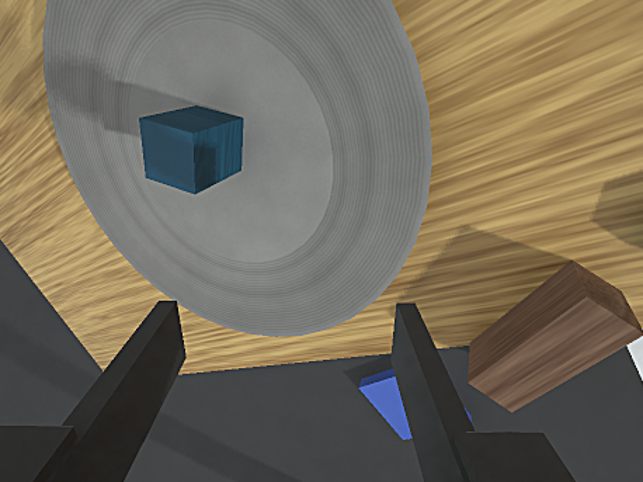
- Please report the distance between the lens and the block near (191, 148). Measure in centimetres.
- That's 18.2 centimetres.
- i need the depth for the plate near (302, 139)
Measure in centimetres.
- 20.9 centimetres.
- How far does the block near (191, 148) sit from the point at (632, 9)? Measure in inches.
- Straight line: 7.5 inches.
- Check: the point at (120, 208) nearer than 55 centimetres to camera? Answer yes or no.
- yes
